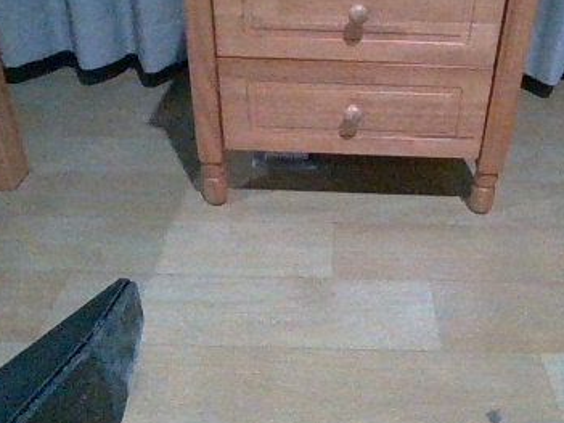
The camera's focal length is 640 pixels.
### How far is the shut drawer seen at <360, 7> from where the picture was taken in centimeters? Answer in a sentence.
The shut drawer seen at <360, 7> sits about 79.2 centimetres away.

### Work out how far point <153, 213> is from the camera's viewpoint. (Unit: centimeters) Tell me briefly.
99.6 centimetres, roughly.

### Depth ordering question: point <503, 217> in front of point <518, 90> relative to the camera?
nope

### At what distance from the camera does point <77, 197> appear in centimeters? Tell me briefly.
103.6 centimetres, roughly.

